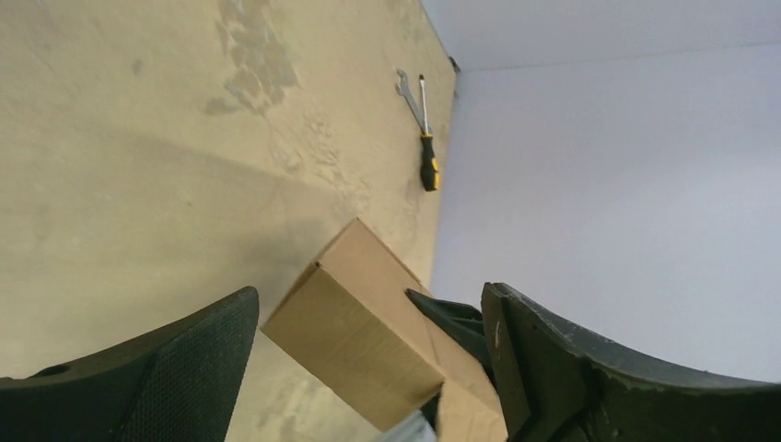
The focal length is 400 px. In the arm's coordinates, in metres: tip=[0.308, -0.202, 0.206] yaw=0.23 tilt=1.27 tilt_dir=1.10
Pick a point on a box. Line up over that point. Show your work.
Box: at (345, 324)
Spot straight below the gripper: (84, 259)
Offset right in the image ≈ 0.048 m
Offset up in the image ≈ -0.032 m
Image right, in the arm's axes = (cos(yaw), sin(yaw)) = (cos(0.23), sin(0.23)) = (0.974, 0.228)
Image up, in the arm's axes = (-sin(yaw), cos(yaw)) = (-0.228, 0.974)
Move = offset right × image right + offset up × image up = 0.048 × (0.974, 0.228) + (-0.032) × (-0.228, 0.974) = (0.054, -0.020) m
New position = tip + move = (0.308, -0.202) + (0.054, -0.020) = (0.362, -0.222) m
Length of the move = √(0.054² + (-0.020)²) = 0.058 m
Lined up already (within 0.02 m)? 0.058 ≥ 0.02, so no
